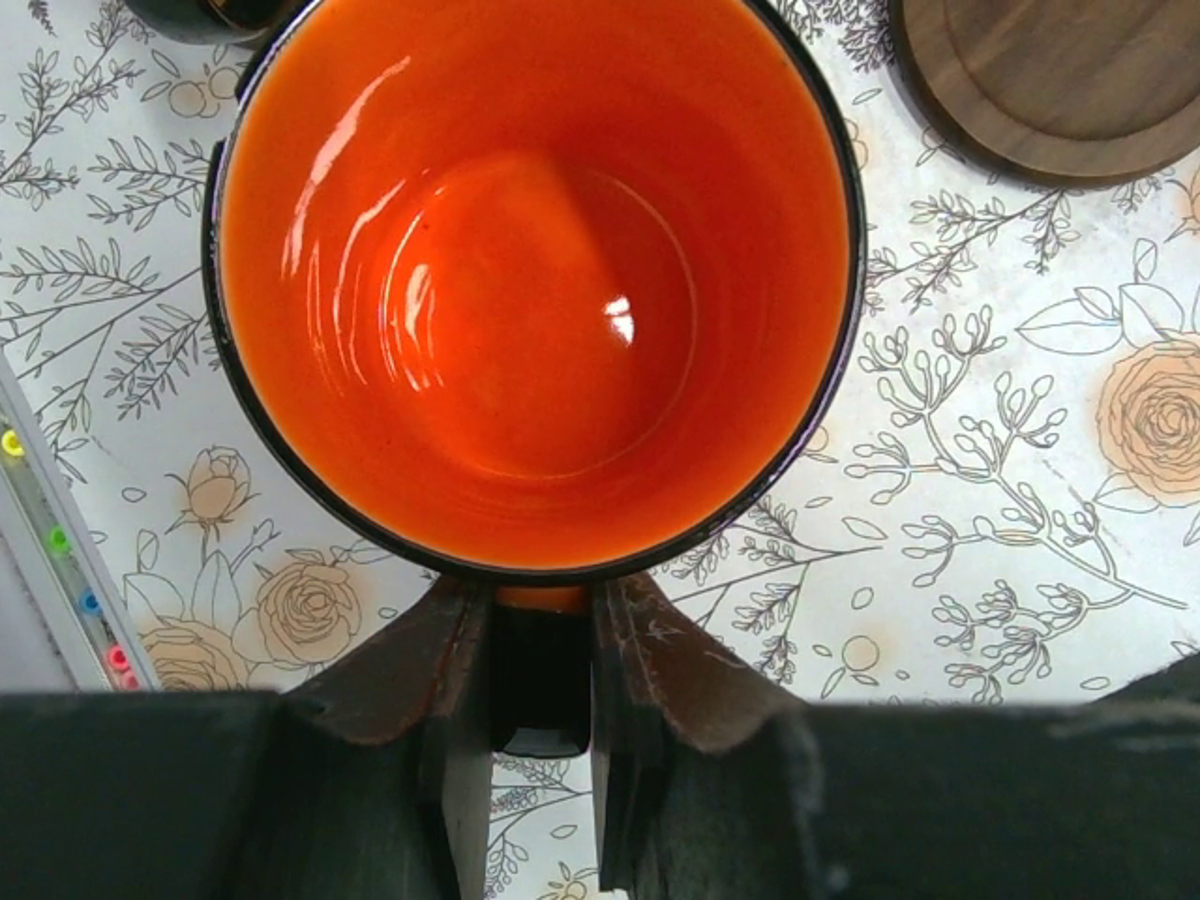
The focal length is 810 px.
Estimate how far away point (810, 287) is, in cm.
11.4
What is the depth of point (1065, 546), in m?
0.199
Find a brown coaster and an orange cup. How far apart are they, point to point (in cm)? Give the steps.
Brown coaster: pixel (1079, 89), depth ≈ 19.1 cm
Orange cup: pixel (537, 220), depth ≈ 15.1 cm
Difference across the image ≈ 13.6 cm
Depth difference = 19.1 − 15.1 = 4.0 cm
Distance = √(difference across the image² + depth difference²) = √(13.6² + 4.0²) = 14.2 cm
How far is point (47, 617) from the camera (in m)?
0.220
